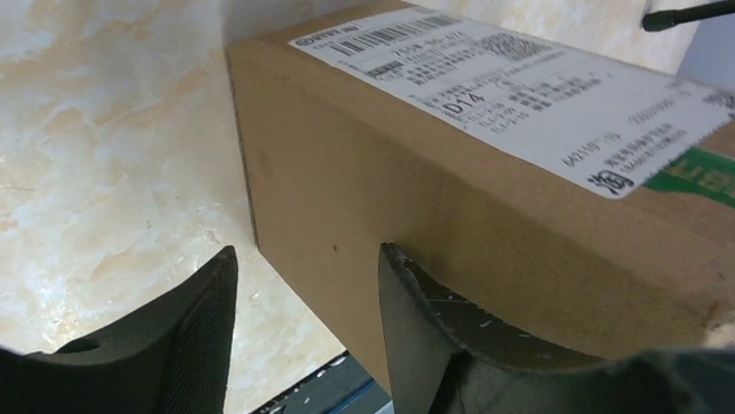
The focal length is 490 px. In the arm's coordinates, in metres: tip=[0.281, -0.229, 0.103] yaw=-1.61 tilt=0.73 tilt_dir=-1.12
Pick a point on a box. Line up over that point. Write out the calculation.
Box: pixel (565, 172)
Going straight down, the gripper lands at: (183, 151)
Error right in the image ≈ 0.041 m
Error up in the image ≈ 0.037 m (measured in the arm's xy plane; from this camera angle, the point appears below the landing spot)
Image right, in the arm's axes = (cos(yaw), sin(yaw)) = (cos(-1.61), sin(-1.61)) = (-0.039, -0.999)
Image up, in the arm's axes = (-sin(yaw), cos(yaw)) = (0.999, -0.039)
Move = error right * image right + error up * image up = 0.041 * (-0.039, -0.999) + 0.037 * (0.999, -0.039) = (0.035, -0.042) m
Target = tip + move = (0.281, -0.229) + (0.035, -0.042) = (0.316, -0.271) m
Distance to move = sqrt(0.035^2 + (-0.042)^2) = 0.055 m
Already lined up (within 0.02 m)? 0.055 >= 0.02, so no
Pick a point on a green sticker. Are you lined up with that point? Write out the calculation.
Green sticker: pixel (706, 175)
Going straight down, the gripper lands at: (183, 151)
Error right in the image ≈ 0.066 m
Error up in the image ≈ 0.038 m (measured in the arm's xy plane; from this camera angle, the point appears below the landing spot)
Image right, in the arm's axes = (cos(yaw), sin(yaw)) = (cos(-1.61), sin(-1.61)) = (-0.039, -0.999)
Image up, in the arm's axes = (-sin(yaw), cos(yaw)) = (0.999, -0.039)
Move = error right * image right + error up * image up = 0.066 * (-0.039, -0.999) + 0.038 * (0.999, -0.039) = (0.035, -0.067) m
Target = tip + move = (0.281, -0.229) + (0.035, -0.067) = (0.316, -0.296) m
Distance to move = sqrt(0.035^2 + (-0.067)^2) = 0.076 m
Lined up (within 0.02 m)? 0.076 >= 0.02, so no
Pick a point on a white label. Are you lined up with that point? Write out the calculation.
White label: pixel (597, 119)
Going straight down, the gripper lands at: (183, 151)
Error right in the image ≈ 0.072 m
Error up in the image ≈ 0.040 m
Image right, in the arm's axes = (cos(yaw), sin(yaw)) = (cos(-1.61), sin(-1.61)) = (-0.039, -0.999)
Image up, in the arm's axes = (-sin(yaw), cos(yaw)) = (0.999, -0.039)
Move = error right * image right + error up * image up = 0.072 * (-0.039, -0.999) + 0.040 * (0.999, -0.039) = (0.037, -0.073) m
Target = tip + move = (0.281, -0.229) + (0.037, -0.073) = (0.318, -0.302) m
Distance to move = sqrt(0.037^2 + (-0.073)^2) = 0.082 m
Lined up (within 0.02 m)? 0.082 >= 0.02, so no
